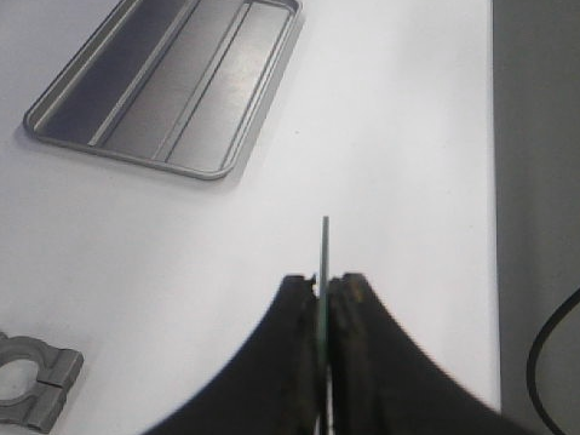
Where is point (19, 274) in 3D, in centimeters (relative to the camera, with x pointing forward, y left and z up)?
(34.9, 15.2, -3.1)

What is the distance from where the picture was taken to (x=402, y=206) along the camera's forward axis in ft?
1.324

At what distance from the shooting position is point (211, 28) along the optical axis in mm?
509

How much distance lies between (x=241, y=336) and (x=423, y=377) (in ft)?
0.855

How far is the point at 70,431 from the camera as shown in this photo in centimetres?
29.7

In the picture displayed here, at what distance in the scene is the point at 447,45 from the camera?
0.528 meters

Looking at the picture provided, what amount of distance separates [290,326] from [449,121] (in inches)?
15.52

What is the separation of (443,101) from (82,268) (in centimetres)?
30.2

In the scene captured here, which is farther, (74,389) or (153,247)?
(153,247)

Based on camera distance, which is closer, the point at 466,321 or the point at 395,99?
the point at 466,321

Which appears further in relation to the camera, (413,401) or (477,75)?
(477,75)

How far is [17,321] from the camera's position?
33.1cm

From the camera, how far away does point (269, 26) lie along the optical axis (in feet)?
1.707

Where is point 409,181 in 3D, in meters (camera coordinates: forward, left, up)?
(0.419, -0.086, 0.026)

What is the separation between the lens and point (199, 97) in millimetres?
452

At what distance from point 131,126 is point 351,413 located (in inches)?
14.54

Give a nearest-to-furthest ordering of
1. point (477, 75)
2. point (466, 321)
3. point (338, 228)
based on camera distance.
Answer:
point (466, 321)
point (338, 228)
point (477, 75)

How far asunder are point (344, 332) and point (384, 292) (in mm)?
265

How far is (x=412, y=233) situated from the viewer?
390mm

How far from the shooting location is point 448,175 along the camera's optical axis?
1.398 feet

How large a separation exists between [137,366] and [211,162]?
0.485 feet

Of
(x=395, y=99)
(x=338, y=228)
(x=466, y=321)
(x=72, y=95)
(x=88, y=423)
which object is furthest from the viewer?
(x=395, y=99)

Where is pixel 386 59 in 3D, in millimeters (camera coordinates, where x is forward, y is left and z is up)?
(507, -84, 137)
